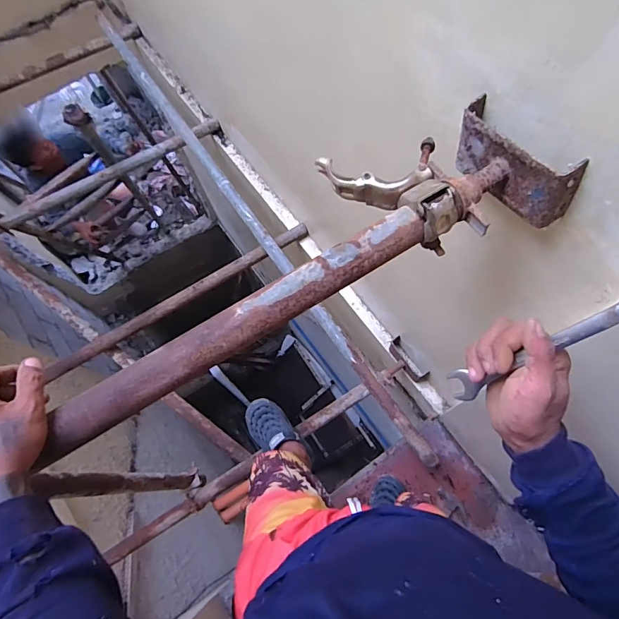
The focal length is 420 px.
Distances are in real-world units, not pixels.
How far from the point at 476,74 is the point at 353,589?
1.946 ft

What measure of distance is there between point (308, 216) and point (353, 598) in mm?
1462

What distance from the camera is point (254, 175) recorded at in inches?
72.45

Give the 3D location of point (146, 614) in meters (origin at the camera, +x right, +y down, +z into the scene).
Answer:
(-0.669, 1.272, 1.705)

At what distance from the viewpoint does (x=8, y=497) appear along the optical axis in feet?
1.231

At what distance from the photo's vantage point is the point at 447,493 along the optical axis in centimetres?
133.1

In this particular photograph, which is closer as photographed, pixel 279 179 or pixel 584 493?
pixel 584 493

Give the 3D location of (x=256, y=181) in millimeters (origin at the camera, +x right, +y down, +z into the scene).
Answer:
(-212, -531, 1840)

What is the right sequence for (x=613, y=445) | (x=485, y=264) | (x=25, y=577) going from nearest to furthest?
(x=25, y=577) → (x=613, y=445) → (x=485, y=264)

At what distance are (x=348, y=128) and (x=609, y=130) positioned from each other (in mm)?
586

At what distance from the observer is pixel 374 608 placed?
29.5 cm

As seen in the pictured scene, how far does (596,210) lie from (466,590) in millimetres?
444

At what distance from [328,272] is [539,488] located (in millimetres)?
306

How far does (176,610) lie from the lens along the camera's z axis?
1.889 m

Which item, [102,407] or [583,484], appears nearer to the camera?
[583,484]

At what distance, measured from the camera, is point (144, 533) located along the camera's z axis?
132.8cm

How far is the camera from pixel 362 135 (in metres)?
0.885

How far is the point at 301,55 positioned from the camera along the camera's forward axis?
0.959 meters

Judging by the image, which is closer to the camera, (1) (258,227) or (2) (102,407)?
(2) (102,407)

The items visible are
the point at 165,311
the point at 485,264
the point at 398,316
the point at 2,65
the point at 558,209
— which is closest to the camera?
the point at 558,209

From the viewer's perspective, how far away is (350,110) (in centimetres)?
87.6

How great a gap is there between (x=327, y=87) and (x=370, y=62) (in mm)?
216

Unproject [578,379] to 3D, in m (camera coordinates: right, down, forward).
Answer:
(0.408, 0.107, 0.590)
